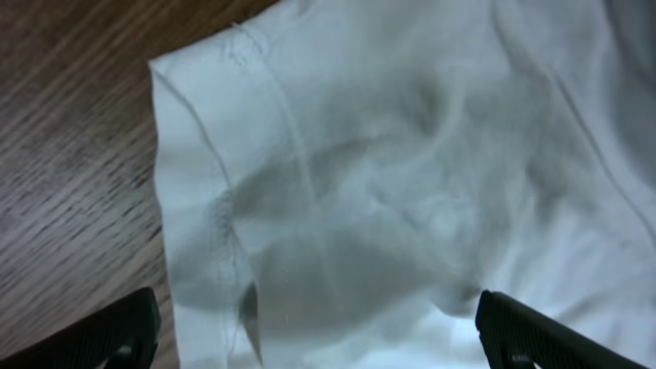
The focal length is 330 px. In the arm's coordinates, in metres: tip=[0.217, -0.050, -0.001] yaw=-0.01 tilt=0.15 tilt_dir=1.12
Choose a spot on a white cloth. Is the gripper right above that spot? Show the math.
White cloth: pixel (363, 218)
Going straight down, the gripper lands at: (322, 278)
Error right in the picture ~ 0.013 m
Error up in the picture ~ 0.019 m
Picture right, in the arm's axes = (cos(yaw), sin(yaw)) = (cos(-0.01), sin(-0.01)) = (1.000, -0.010)
Picture up, in the arm's axes = (-sin(yaw), cos(yaw)) = (0.010, 1.000)
Move = error right * picture right + error up * picture up = 0.013 * (1.000, -0.010) + 0.019 * (0.010, 1.000) = (0.013, 0.019) m
Goal = tip + move = (0.217, -0.050) + (0.013, 0.019) = (0.230, -0.031) m
Distance to move = sqrt(0.013**2 + 0.019**2) = 0.023 m
Lined up (within 0.02 m)? 0.023 >= 0.02, so no
